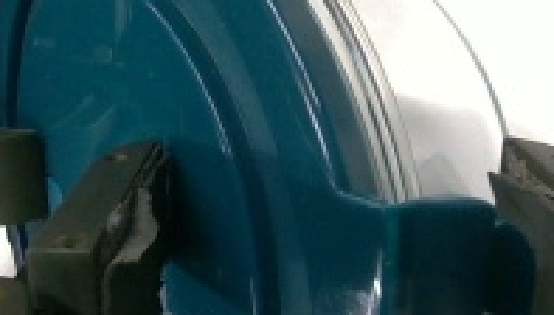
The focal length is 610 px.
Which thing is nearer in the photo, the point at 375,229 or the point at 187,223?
the point at 375,229

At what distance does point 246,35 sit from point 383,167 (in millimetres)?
25

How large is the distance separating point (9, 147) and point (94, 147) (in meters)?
0.03

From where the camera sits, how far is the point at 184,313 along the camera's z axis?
0.10 meters

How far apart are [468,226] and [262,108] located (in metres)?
0.03

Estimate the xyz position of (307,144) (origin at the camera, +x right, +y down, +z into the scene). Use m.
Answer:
(0.004, -0.002, 0.074)

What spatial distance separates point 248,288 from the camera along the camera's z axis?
0.08m

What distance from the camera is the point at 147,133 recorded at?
100 mm

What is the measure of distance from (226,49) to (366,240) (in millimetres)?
33

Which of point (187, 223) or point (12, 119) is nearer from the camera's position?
point (187, 223)

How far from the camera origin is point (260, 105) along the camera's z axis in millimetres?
79

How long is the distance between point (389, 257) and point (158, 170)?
0.04 metres

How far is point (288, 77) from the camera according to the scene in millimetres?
76

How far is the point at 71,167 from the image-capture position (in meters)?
0.14

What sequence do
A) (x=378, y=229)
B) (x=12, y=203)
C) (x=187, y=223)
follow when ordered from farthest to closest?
(x=12, y=203) > (x=187, y=223) > (x=378, y=229)

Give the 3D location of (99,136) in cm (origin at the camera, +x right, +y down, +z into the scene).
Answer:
(-3.5, -0.4, 12.2)

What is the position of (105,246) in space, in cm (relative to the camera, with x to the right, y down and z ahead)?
(-2.0, 1.0, 7.1)

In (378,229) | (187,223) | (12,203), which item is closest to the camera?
(378,229)

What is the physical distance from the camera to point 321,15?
8.0 cm

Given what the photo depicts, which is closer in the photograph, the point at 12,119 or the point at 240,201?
the point at 240,201

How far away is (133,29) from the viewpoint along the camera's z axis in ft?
0.33

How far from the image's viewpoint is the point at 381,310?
0.07 m
